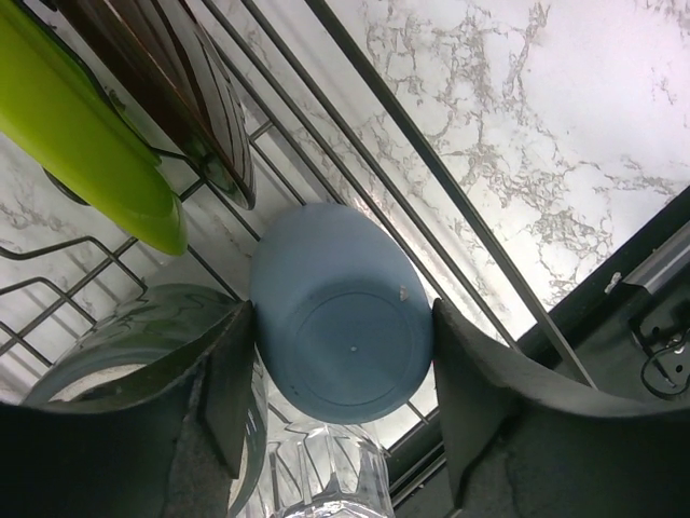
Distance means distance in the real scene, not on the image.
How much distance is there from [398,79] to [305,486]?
0.706ft

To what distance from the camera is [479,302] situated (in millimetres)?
278

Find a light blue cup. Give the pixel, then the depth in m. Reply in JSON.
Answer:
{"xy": [345, 313], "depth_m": 0.125}

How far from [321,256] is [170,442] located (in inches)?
2.77

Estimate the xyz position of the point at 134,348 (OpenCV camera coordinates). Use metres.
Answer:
(-0.071, 0.029, 0.137)

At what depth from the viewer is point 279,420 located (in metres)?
0.265

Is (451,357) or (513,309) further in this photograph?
(513,309)

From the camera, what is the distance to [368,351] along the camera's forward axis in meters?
0.128

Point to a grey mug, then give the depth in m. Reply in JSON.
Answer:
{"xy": [129, 324], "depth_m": 0.153}

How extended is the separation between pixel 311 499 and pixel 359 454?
0.116 feet

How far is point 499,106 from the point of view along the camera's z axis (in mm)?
260

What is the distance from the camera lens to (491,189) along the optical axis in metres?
0.268

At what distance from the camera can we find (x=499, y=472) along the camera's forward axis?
0.273 feet

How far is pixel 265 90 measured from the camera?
232 millimetres

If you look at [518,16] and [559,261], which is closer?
[518,16]

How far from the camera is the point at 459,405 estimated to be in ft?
0.369

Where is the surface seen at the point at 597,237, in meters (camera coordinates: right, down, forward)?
(0.171, -0.016, 0.290)

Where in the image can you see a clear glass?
(323, 475)

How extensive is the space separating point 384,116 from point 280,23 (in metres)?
0.075

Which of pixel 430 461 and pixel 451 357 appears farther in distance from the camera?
pixel 430 461
